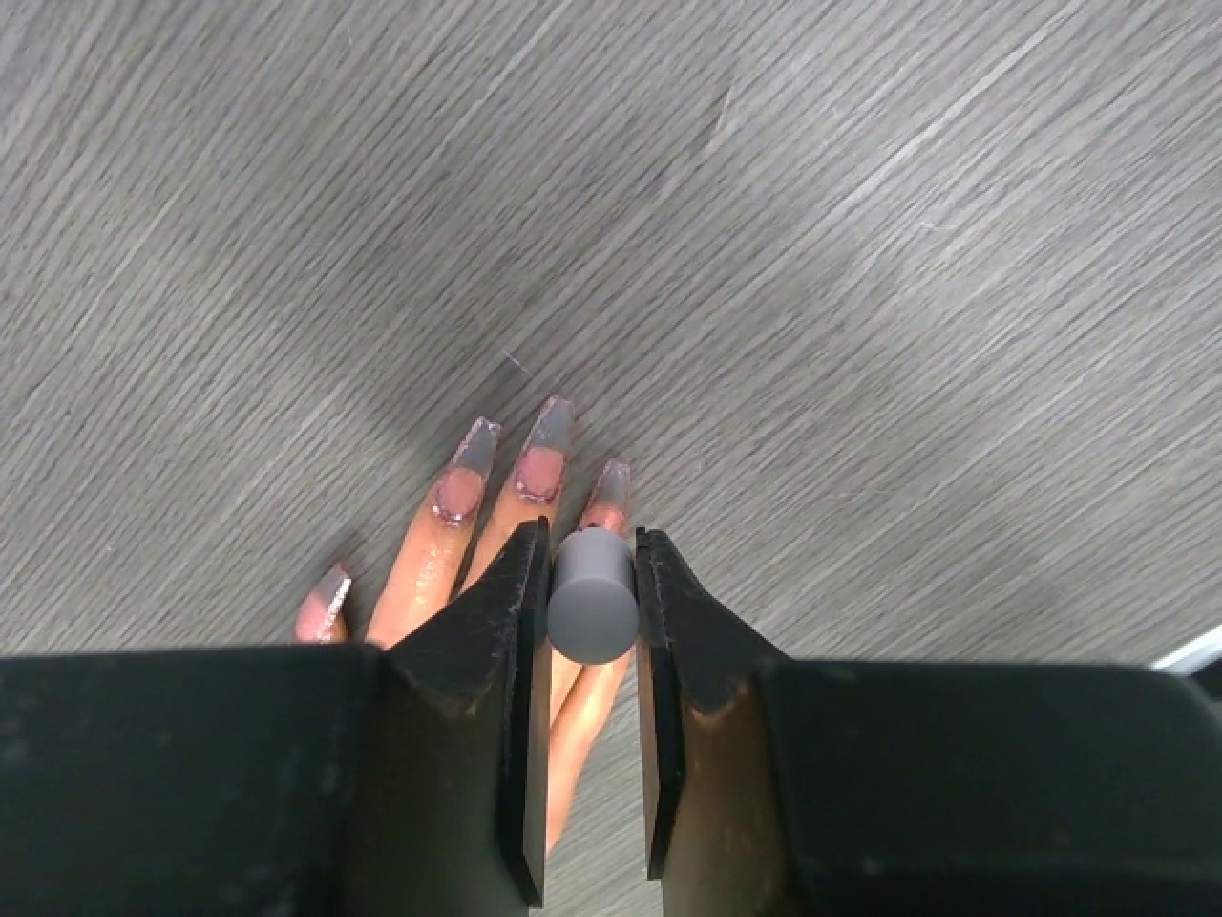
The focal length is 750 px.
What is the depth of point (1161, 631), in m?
0.198
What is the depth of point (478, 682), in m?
0.073
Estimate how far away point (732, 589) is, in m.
0.198
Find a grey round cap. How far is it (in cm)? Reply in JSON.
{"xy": [592, 610], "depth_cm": 12.5}
